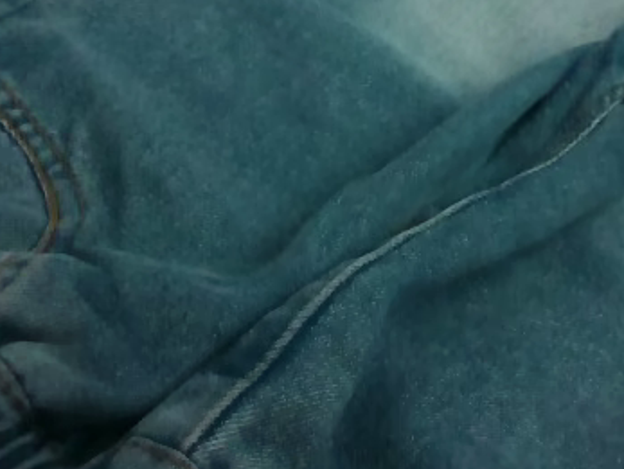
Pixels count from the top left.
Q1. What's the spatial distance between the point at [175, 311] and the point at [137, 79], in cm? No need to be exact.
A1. The distance is about 10 cm.

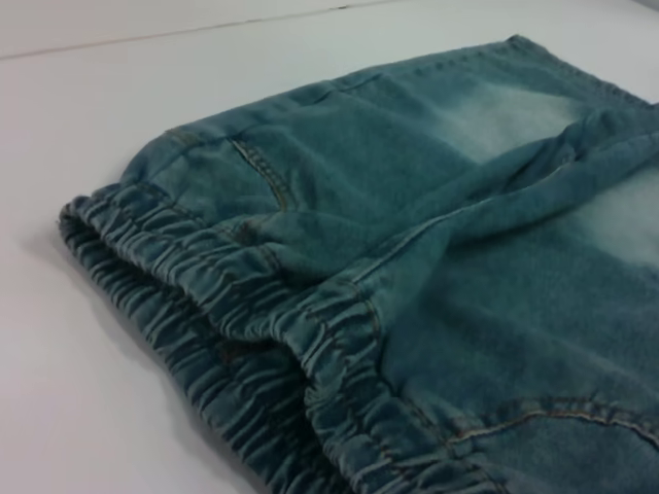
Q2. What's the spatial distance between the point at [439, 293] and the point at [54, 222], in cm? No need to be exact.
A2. The distance is about 18 cm.

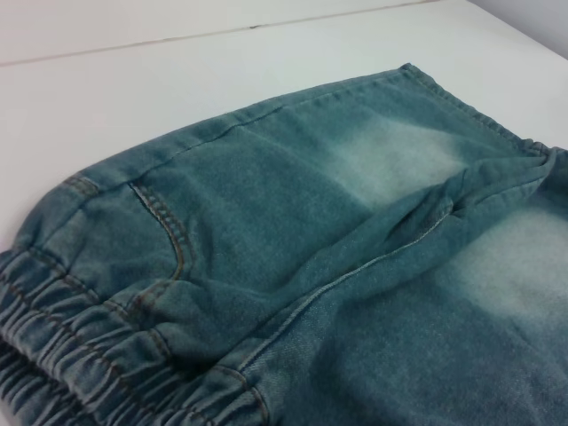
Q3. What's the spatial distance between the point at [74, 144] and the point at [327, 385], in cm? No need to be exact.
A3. The distance is about 21 cm.

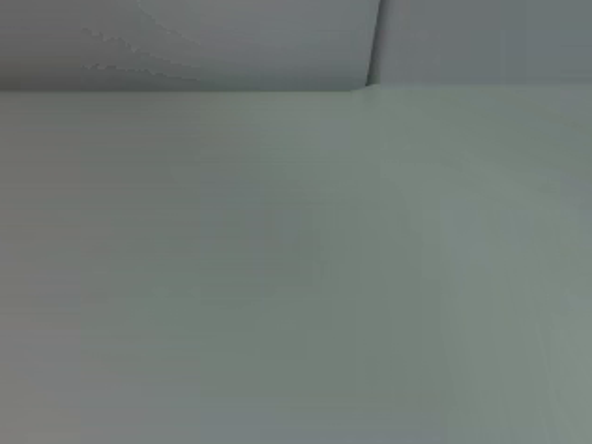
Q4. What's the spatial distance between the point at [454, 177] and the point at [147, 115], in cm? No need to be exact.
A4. The distance is about 23 cm.

